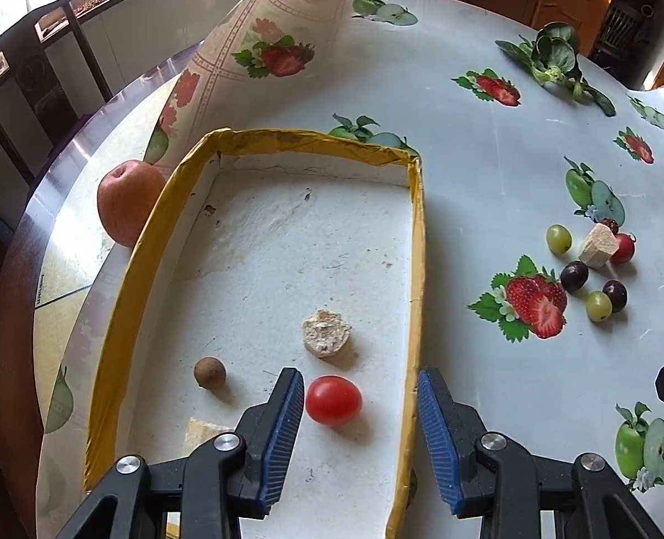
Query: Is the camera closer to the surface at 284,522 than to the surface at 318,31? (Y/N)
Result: Y
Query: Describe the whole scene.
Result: A black gripper with blue pads reaches over a table covered with a pale, fruit-patterned cloth. A shallow white box with a yellow rim holds a few small food-like items, and a reddish fruit sits just outside it on the left. On the right are a small cluster of round fruits with a pale chunk, and a leafy green plant lies farther back.
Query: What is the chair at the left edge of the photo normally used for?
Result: Sitting on
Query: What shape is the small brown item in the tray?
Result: Round, like a ball
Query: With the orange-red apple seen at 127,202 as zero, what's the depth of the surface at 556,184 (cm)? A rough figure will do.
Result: 6 cm
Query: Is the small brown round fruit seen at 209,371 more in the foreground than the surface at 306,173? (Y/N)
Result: Y
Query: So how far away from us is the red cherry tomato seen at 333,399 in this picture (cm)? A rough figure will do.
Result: 18 cm
